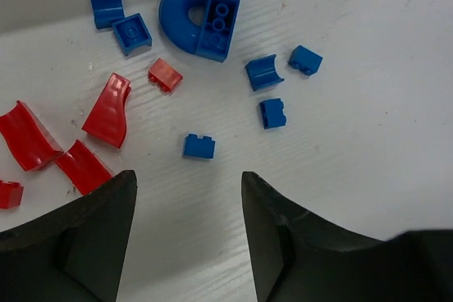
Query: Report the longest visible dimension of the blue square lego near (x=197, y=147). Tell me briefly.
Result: Probably 1.6 cm.
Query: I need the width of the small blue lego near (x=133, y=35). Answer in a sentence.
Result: That'd be about 1.6 cm.
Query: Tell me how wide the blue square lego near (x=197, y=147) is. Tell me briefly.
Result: Looks like 1.1 cm.
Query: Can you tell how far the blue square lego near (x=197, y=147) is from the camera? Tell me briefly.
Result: Maybe 17.0 cm.
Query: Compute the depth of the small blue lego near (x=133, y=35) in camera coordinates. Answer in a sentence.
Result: I'd estimate 16.5 cm.
